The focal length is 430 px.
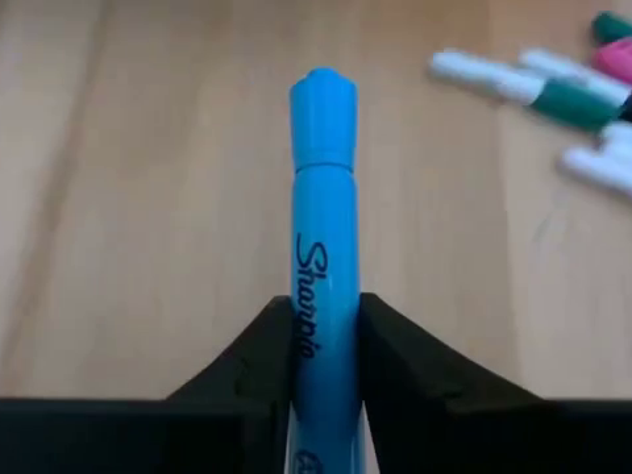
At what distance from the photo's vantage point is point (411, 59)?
0.659 feet

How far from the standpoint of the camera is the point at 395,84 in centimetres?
19.5

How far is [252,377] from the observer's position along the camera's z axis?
64 millimetres

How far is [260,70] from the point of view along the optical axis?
18.9 cm

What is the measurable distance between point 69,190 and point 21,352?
6.3cm

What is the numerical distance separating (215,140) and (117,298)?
0.074m

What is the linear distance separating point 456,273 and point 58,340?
150 millimetres

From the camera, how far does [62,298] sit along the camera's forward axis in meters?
0.148

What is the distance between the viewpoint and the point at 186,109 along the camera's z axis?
0.586 feet

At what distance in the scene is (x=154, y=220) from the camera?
0.162 metres

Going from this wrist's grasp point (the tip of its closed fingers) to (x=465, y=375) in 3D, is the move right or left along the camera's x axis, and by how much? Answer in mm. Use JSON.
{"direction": "right", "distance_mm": 22}

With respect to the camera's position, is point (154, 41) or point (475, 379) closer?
point (475, 379)

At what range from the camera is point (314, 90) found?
0.106 meters

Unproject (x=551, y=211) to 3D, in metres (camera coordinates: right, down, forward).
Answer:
(0.097, -0.011, 0.185)

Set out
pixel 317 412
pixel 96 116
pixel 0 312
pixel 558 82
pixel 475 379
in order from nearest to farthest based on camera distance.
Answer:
pixel 475 379 < pixel 317 412 < pixel 0 312 < pixel 96 116 < pixel 558 82

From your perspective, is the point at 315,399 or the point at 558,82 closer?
the point at 315,399

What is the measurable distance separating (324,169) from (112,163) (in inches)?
4.23

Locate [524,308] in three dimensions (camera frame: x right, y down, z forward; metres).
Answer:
(0.079, 0.028, 0.171)

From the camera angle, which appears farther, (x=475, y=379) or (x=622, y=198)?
(x=622, y=198)

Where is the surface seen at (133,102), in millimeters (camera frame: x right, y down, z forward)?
(-78, -58, 177)

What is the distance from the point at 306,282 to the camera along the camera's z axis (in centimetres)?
9.7

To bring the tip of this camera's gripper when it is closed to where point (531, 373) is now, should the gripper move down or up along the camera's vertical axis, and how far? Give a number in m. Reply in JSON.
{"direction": "down", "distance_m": 0.031}

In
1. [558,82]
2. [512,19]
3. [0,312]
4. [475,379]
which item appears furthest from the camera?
[512,19]

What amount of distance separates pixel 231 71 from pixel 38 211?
0.326 feet

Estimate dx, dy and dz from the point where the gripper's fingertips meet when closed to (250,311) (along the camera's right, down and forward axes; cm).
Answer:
(-2.5, 0.8, 4.7)

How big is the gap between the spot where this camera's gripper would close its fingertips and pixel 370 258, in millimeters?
63

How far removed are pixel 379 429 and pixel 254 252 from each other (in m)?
0.094
